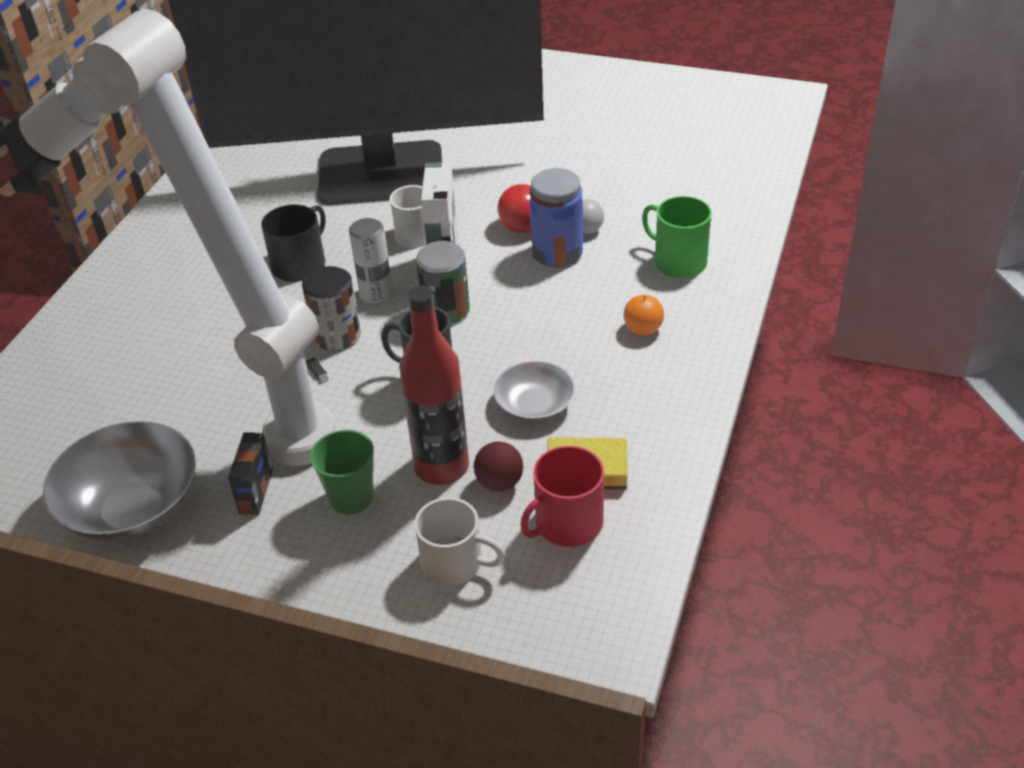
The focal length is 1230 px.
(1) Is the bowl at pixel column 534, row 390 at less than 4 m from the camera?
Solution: yes
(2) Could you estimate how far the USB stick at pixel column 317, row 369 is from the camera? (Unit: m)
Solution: 1.80 m
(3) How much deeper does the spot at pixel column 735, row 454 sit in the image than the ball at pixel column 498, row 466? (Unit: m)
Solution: 0.97 m
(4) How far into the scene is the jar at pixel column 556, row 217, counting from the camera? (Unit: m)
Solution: 1.89 m
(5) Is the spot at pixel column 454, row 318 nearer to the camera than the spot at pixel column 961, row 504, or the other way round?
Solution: the spot at pixel column 454, row 318
